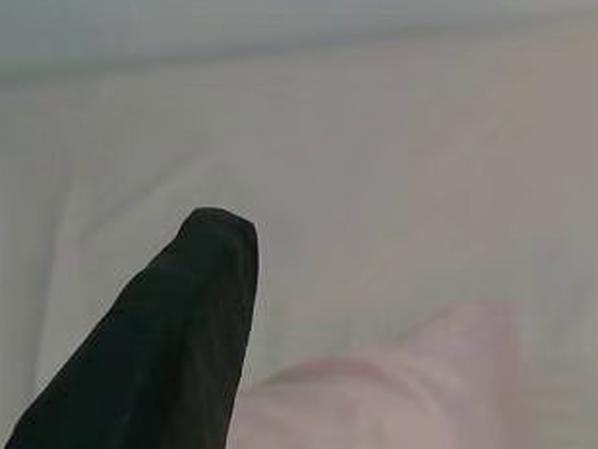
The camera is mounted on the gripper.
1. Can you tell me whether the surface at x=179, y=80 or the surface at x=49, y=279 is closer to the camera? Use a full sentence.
The surface at x=179, y=80 and the surface at x=49, y=279 differ in depth, and the closer of them is the surface at x=49, y=279.
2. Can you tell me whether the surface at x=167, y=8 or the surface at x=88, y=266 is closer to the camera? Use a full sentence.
The surface at x=167, y=8 and the surface at x=88, y=266 differ in depth, and the closer of them is the surface at x=88, y=266.
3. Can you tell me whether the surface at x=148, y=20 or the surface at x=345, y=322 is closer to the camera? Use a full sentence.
The surface at x=148, y=20 and the surface at x=345, y=322 differ in depth, and the closer of them is the surface at x=345, y=322.
